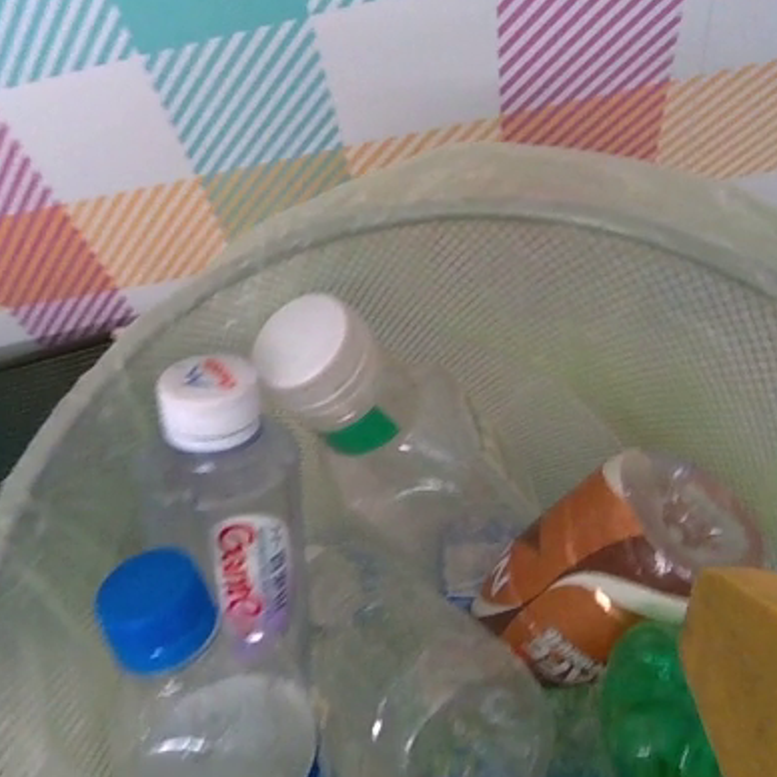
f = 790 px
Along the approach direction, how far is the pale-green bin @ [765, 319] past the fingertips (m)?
0.129
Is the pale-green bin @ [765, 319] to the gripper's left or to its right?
right
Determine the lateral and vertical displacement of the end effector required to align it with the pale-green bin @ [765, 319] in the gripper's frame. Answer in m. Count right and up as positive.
0.135, -0.024
